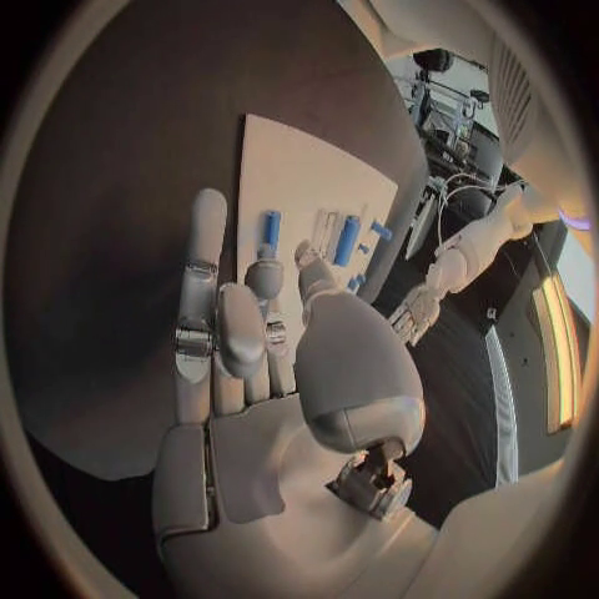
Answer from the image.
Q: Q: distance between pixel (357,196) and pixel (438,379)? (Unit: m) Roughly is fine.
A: roughly 1.76 m
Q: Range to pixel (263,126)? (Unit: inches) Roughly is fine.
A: Close to 4 in.
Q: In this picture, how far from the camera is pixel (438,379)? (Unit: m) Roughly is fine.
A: Somewhere near 1.19 m.
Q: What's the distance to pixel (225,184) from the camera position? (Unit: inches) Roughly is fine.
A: Estimated at 5 in.
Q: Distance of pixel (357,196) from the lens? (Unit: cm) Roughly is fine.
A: About 24 cm from the camera.
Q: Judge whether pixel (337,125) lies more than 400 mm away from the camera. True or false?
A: False.
